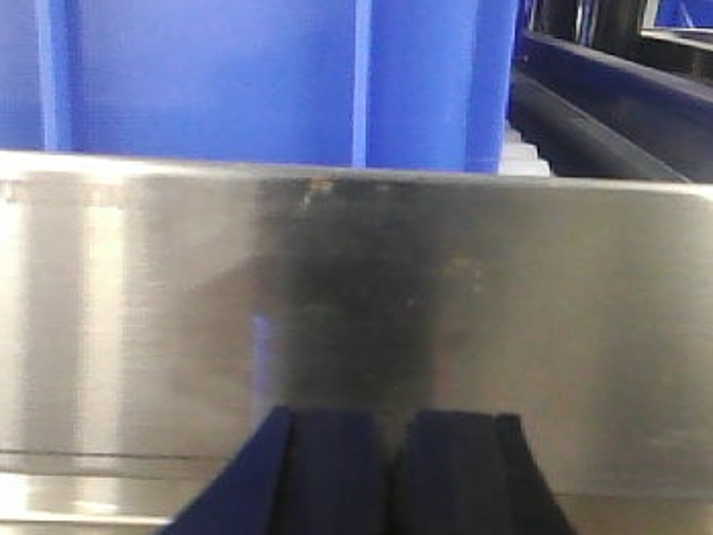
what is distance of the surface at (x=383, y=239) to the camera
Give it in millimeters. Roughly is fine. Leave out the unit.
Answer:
194
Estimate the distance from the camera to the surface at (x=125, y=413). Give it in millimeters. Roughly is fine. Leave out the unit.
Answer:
213
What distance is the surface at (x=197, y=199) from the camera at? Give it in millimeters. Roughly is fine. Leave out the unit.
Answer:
195
